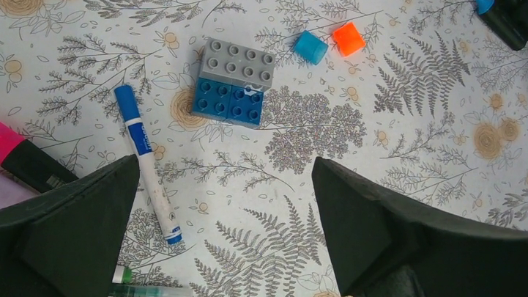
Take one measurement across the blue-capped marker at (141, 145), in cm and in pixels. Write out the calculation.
Physical size ≈ 14.2 cm
Opposite edges: (121, 87), (175, 243)
Size in the image = √((175 − 121)² + (243 − 87)²) = 165 px
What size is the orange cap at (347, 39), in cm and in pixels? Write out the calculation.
Physical size ≈ 3.0 cm
Opposite edges: (341, 27), (354, 51)
Size in the image = √((354 − 341)² + (51 − 27)²) = 27 px
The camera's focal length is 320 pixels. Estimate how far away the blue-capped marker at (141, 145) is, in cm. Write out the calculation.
Depth = focal length × physical size ÷ size in the image = 320 × 14.2 ÷ 165 = 27.5 cm
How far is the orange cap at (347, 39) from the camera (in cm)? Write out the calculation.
Depth = focal length × physical size ÷ size in the image = 320 × 3.0 ÷ 27 = 35.6 cm
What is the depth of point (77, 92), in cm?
27.8
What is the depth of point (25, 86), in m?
0.269
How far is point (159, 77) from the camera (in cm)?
29.7
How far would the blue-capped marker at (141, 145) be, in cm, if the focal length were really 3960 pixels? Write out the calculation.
Depth = focal length × physical size ÷ size in the image = 3960 × 14.2 ÷ 165 = 340.8 cm
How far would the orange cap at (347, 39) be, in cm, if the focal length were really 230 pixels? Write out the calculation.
Depth = focal length × physical size ÷ size in the image = 230 × 3.0 ÷ 27 = 25.6 cm
